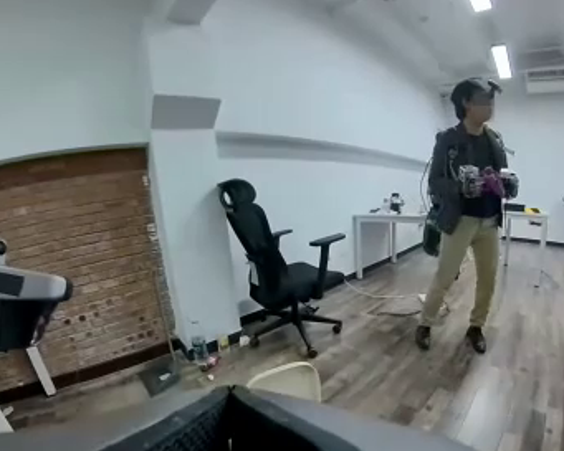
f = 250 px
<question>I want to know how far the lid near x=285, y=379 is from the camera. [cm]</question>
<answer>About 47.3 cm</answer>
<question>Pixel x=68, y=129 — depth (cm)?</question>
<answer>About 103.6 cm</answer>
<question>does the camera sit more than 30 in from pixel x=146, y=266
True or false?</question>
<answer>True</answer>
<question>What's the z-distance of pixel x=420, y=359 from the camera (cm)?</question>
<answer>About 134.7 cm</answer>
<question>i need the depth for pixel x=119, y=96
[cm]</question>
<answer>About 121.6 cm</answer>
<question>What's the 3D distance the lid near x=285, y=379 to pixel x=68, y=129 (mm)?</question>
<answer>About 1549 mm</answer>
